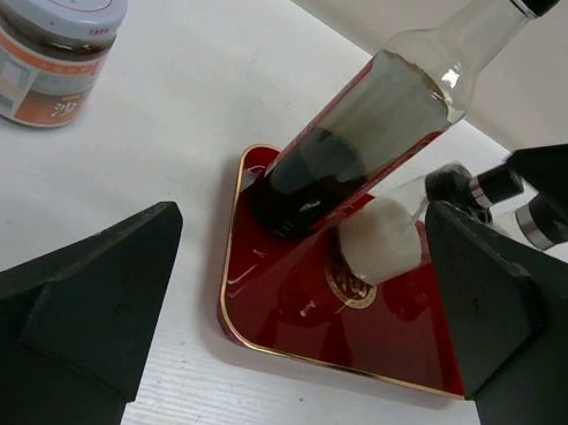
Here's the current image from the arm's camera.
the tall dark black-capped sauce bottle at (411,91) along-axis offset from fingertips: 10.6 centimetres
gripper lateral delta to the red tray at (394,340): Right: 6.9 centimetres
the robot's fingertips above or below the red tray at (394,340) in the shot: Above
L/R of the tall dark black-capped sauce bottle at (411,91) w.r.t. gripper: Right
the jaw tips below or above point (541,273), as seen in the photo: Above
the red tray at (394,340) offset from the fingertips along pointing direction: 3.7 centimetres
